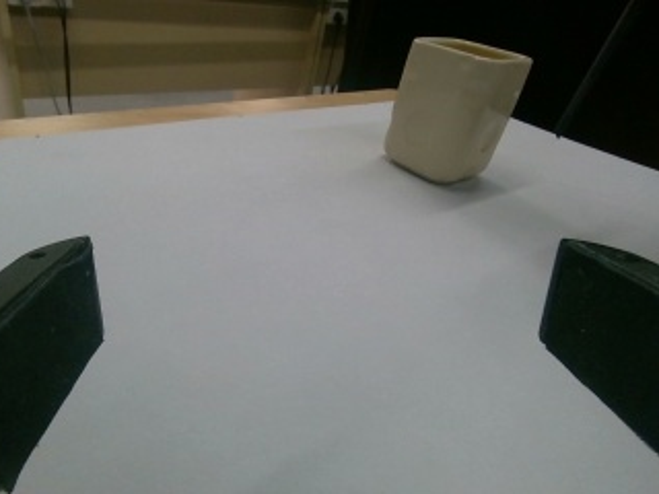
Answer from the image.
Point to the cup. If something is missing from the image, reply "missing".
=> <454, 114>
